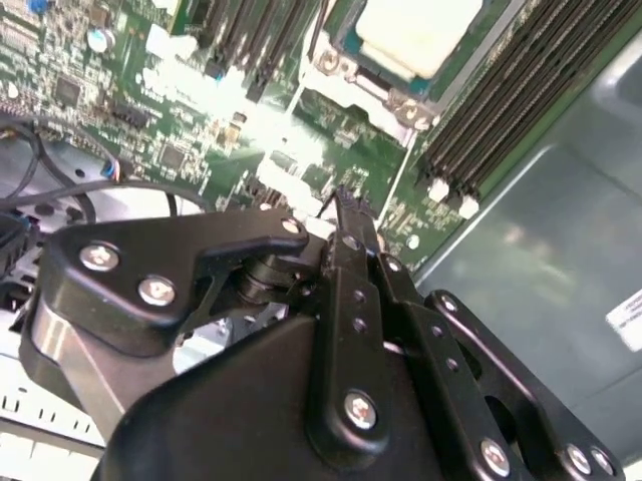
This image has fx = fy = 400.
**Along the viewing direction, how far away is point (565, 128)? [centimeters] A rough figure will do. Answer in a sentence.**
Seen from the camera, point (565, 128) lies at a depth of 19 cm.

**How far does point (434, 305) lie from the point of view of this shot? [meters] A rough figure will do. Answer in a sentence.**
In camera coordinates, point (434, 305) has a depth of 0.12 m.

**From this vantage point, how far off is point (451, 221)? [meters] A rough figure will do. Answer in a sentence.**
Point (451, 221) has a depth from the camera of 0.24 m.

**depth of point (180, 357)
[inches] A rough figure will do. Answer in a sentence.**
The estimated depth of point (180, 357) from the camera is 7 in.

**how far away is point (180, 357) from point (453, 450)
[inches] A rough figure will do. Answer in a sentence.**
Between point (453, 450) and point (180, 357), the distance is 6 in.

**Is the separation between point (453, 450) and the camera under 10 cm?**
Yes.

